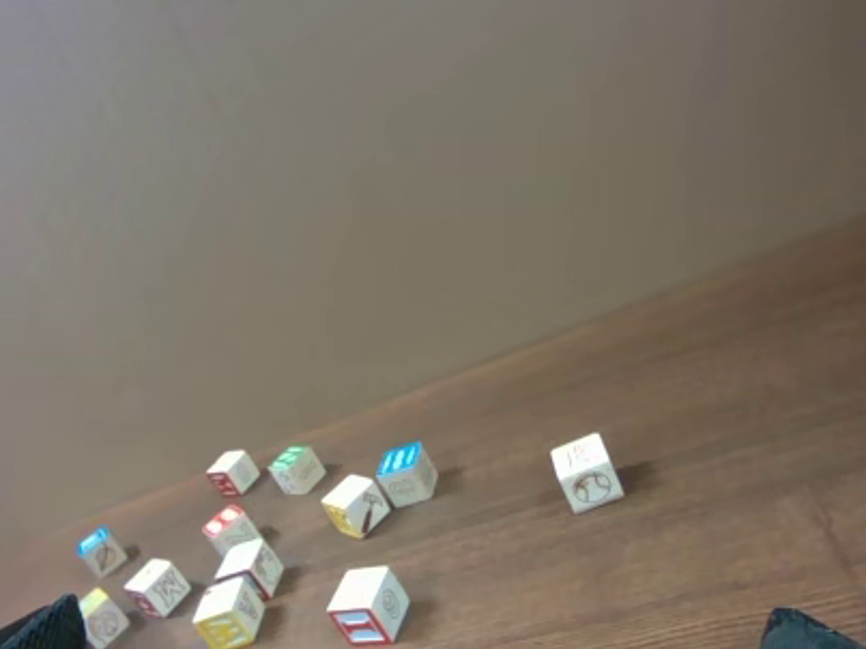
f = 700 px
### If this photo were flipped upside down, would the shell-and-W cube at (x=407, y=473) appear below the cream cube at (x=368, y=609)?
yes

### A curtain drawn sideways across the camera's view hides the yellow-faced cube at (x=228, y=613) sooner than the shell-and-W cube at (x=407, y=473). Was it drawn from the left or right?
left

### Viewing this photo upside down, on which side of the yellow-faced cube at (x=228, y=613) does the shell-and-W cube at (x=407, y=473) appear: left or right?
left

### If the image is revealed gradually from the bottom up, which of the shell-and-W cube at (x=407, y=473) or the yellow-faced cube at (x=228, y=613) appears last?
the shell-and-W cube

